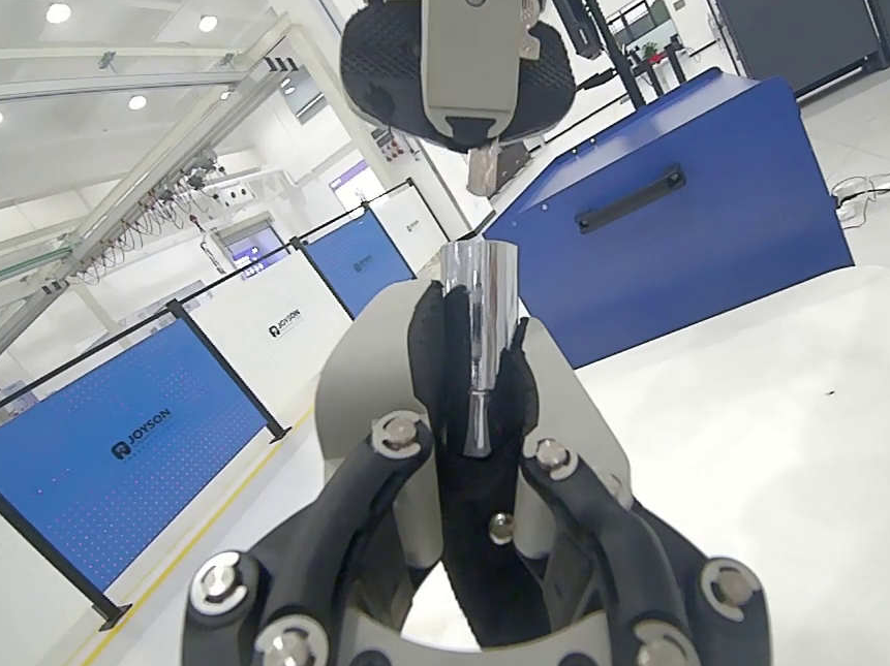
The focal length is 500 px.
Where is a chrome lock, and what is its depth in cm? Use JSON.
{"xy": [480, 281], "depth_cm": 12.1}
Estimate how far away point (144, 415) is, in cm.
290.4
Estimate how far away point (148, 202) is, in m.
5.55
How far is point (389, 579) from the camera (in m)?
0.08
